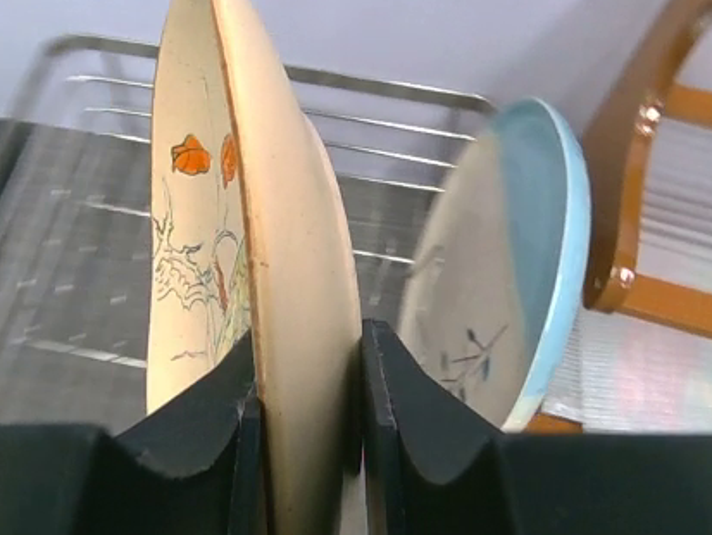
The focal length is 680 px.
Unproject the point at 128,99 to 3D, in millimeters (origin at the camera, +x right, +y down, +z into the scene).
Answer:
(-166, -123, 485)

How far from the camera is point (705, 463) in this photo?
1.34 inches

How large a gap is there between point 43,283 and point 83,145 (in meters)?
0.12

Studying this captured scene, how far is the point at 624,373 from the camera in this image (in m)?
0.44

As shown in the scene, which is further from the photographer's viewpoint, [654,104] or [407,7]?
[407,7]

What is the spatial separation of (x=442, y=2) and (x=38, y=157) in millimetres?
342

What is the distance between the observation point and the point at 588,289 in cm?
34.0

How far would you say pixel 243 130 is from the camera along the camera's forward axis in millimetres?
101

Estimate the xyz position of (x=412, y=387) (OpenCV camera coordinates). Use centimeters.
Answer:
(0.9, 1.8, 10.4)

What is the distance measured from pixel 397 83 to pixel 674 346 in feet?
0.82

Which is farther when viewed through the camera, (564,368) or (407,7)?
(564,368)

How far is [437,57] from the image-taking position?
1.339 feet

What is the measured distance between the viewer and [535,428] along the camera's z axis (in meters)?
0.44

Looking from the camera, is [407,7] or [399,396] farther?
[407,7]

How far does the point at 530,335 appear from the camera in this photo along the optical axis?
28.7 cm

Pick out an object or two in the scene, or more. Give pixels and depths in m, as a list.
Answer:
- yellow-orange plate (252,206): 0.098 m

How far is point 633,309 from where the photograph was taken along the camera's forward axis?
0.32 m

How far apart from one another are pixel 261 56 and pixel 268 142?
0.02 meters
